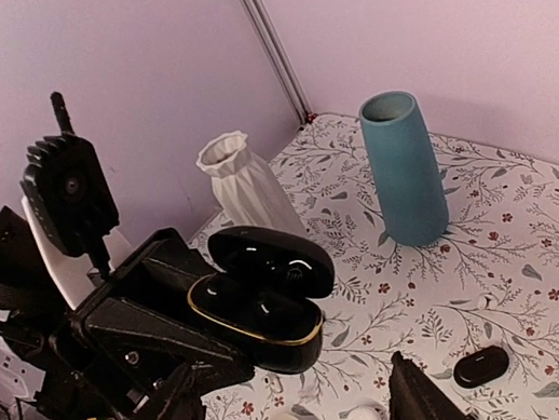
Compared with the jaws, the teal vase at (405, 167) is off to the right.
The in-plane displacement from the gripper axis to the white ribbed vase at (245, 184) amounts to 0.05 m to the left and 0.09 m down.
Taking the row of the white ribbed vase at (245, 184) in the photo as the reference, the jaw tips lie below it.
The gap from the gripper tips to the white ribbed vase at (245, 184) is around 0.35 m.
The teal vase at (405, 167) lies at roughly 0.42 m from the camera.
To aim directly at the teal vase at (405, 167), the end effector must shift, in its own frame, down.
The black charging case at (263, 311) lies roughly 0.03 m from the fingertips.
